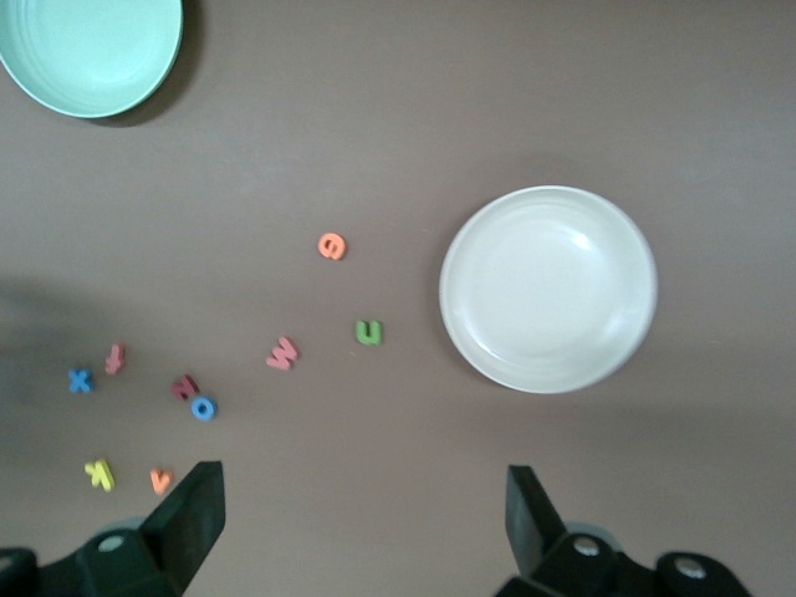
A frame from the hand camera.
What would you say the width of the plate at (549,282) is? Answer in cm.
I'd put it at 20 cm.

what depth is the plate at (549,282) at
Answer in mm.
The camera is 473 mm from the plate at (549,282).

